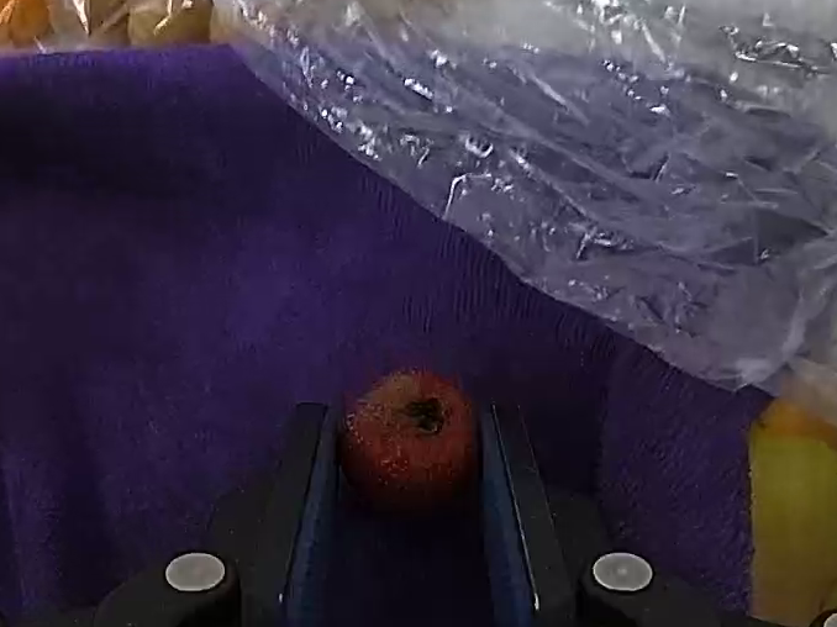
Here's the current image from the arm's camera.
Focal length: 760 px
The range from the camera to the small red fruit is 4 in.
